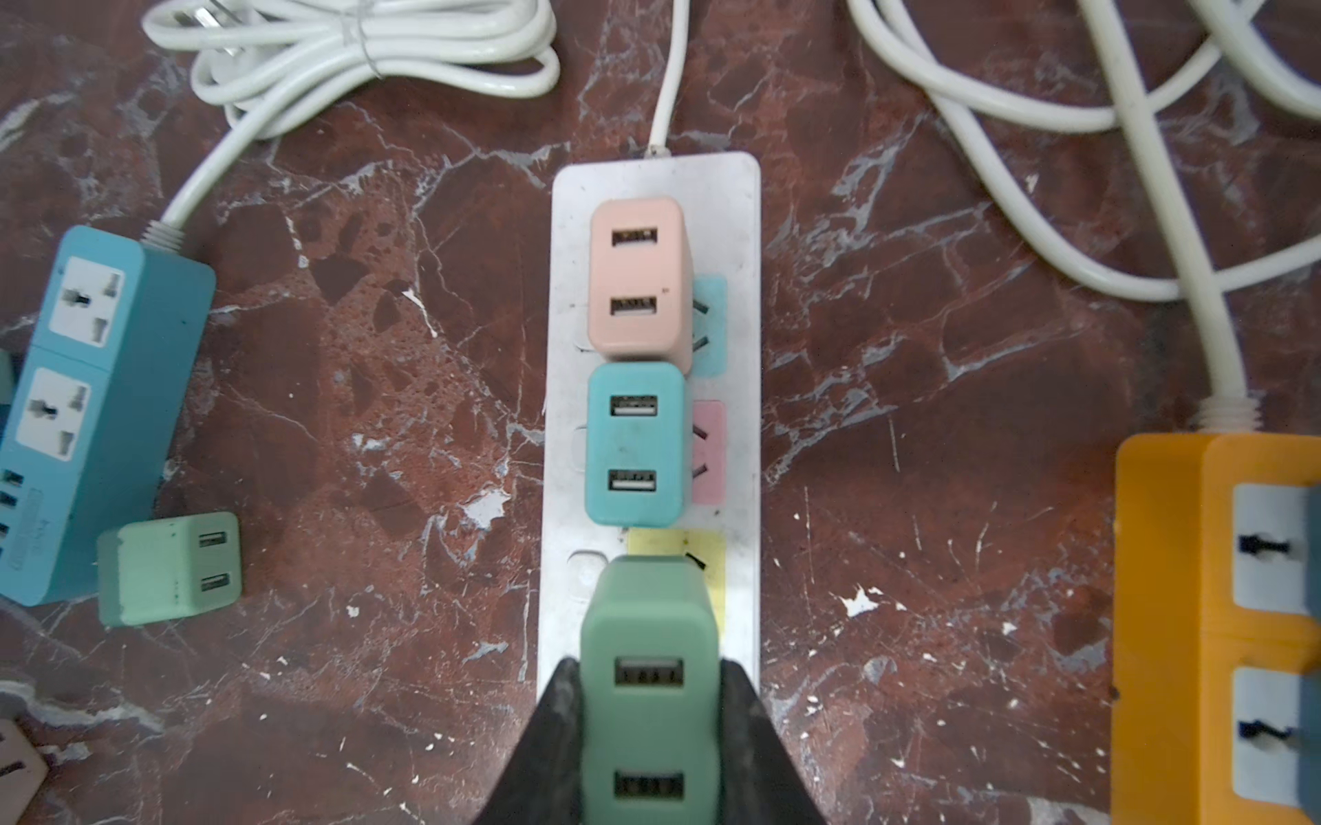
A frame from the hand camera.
Question: Does the left side of the frame lie nearer to the blue power strip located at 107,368 than the right side does?
Answer: yes

Question: Sorting objects by depth in ascending order, with depth measured from the camera, which comes first, the teal plug located at 640,405 or the green plug located at 167,562?
Answer: the teal plug

Question: Which of the teal plug located at 640,405 or the green plug located at 167,562 could the wrist camera touch with a longer straight move?
Answer: the green plug

Question: If the teal plug located at 640,405 were moved to the other side of the blue power strip, which way would it travel in the picture, right or left?
Answer: left

Question: If the green plug located at 167,562 stays put and the teal plug located at 640,405 is nudged sideways toward it, is the teal plug located at 640,405 nudged left or right?
Answer: left

